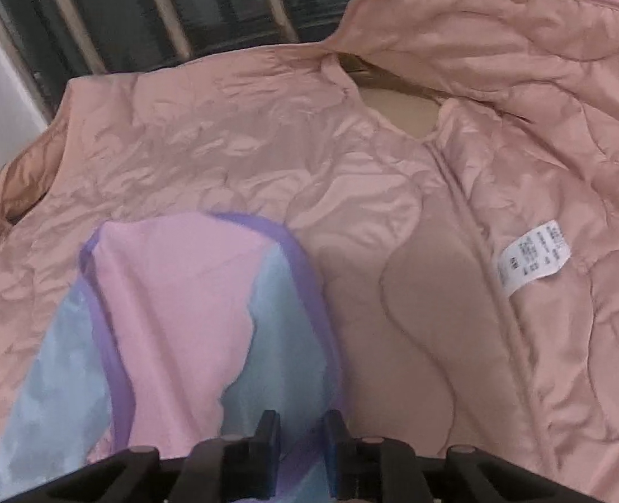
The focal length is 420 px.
**Question:** How much distance separates the camera from the spot at pixel column 0, row 479?
A) 293 millimeters B) 161 millimeters
**Answer:** B

**Question:** does the spot at pixel column 123, row 49 sit further than 800 millimeters away from the lens
A) Yes B) No
**Answer:** B

**Question:** From the camera's point of view, is the spot at pixel column 331, row 190 or the spot at pixel column 562, row 475 farther away?
A) the spot at pixel column 562, row 475 B) the spot at pixel column 331, row 190
**Answer:** B

**Question:** Is the camera more than 100 millimeters away from the spot at pixel column 142, row 326?
A) No B) Yes
**Answer:** B

**Question:** Out of the spot at pixel column 505, row 133 and the spot at pixel column 547, row 191, which one is the farther away?
A) the spot at pixel column 547, row 191 B) the spot at pixel column 505, row 133
**Answer:** B

